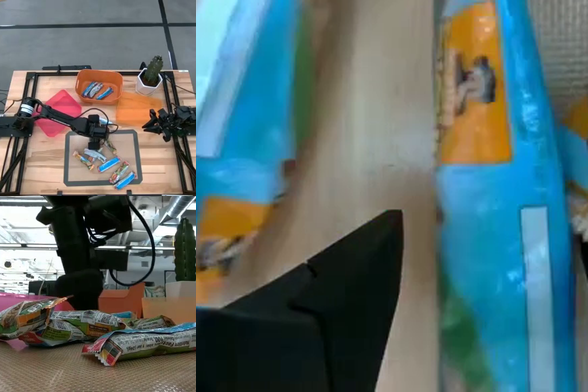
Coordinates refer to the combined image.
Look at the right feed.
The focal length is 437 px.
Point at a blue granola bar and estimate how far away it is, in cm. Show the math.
Pixel: (493, 164)
Edges: (435, 152), (558, 149)
Apparent span = √((558 - 435)² + (152 - 149)²) = 123 px
Real span ≈ 2.5 cm
Depth = focal length · real span / apparent span = 437 · 2.5 / 123 = 8.9 cm
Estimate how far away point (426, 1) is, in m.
0.114
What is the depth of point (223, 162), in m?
0.105
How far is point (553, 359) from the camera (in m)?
0.086
